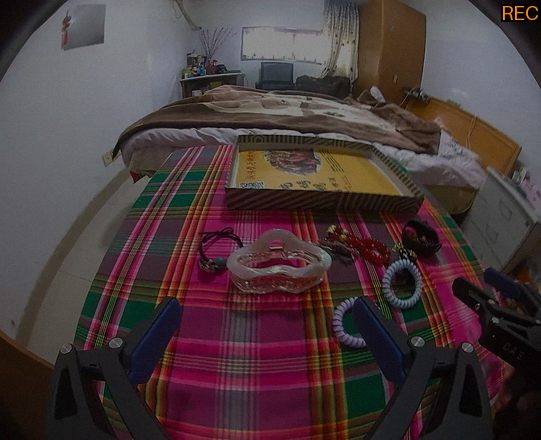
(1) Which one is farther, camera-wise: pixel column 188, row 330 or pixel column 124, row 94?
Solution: pixel column 124, row 94
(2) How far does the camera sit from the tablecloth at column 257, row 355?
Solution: 5.9 inches
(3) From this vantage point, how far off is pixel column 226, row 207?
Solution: 11.2 inches
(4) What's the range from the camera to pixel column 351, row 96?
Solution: 79.6 inches
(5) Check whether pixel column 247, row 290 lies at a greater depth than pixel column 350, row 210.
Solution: no
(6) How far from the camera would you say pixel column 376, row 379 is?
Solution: 5.1 inches
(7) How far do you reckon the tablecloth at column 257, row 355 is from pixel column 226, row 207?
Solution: 7.8 inches
